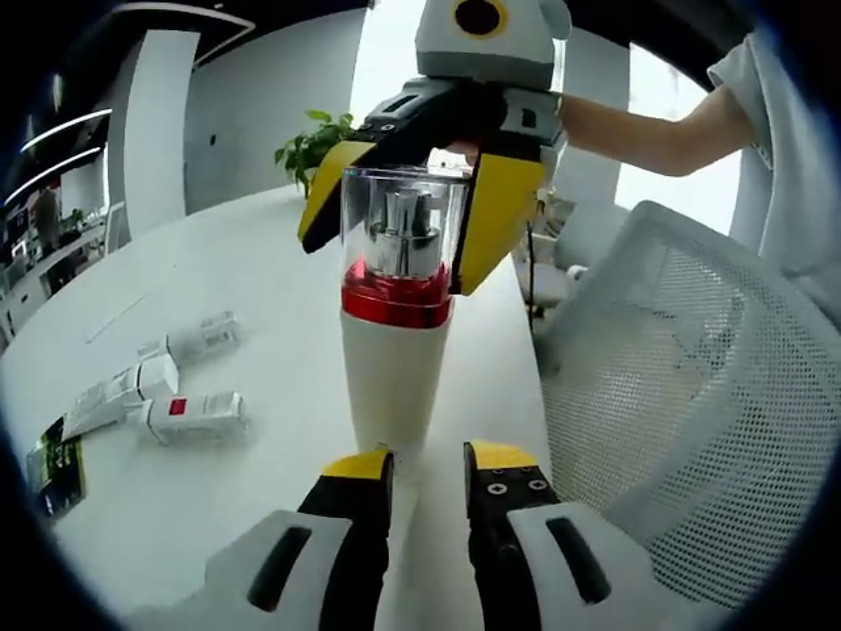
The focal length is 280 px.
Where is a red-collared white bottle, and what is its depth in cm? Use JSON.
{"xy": [401, 216], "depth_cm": 7.8}
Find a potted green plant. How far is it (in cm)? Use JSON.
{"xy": [302, 154], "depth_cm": 74.6}
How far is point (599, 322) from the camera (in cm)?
21.3
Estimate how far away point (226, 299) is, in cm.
29.7
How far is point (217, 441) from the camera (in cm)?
14.4
